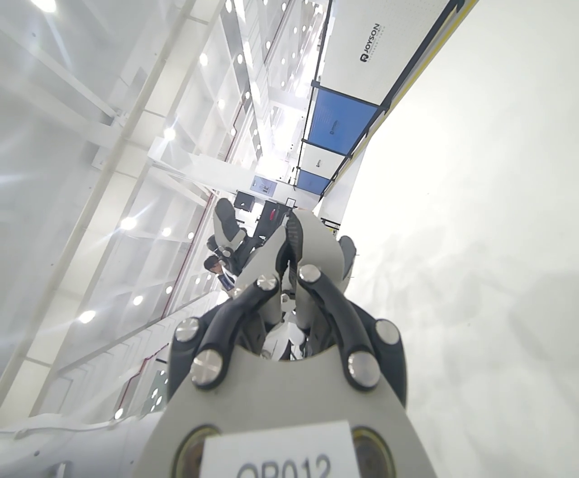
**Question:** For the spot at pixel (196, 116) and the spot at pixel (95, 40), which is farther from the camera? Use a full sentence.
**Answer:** Between the spot at pixel (95, 40) and the spot at pixel (196, 116), the one that lies farther from the camera is the spot at pixel (196, 116).

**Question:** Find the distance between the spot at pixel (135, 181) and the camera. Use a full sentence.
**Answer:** Judging by eye, the spot at pixel (135, 181) is 17.4 feet from the camera.

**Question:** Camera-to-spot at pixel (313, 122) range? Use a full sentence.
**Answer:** Seen from the camera, the spot at pixel (313, 122) lies at a depth of 11.3 feet.

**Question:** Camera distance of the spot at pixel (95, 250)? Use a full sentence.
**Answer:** Along the camera's viewing axis, the spot at pixel (95, 250) is 16.3 feet out.

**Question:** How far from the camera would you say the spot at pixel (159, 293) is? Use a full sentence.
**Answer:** The picture puts the spot at pixel (159, 293) at a depth of 24.5 feet.

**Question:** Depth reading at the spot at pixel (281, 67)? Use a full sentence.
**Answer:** The spot at pixel (281, 67) lies at roughly 25.9 feet from the camera.

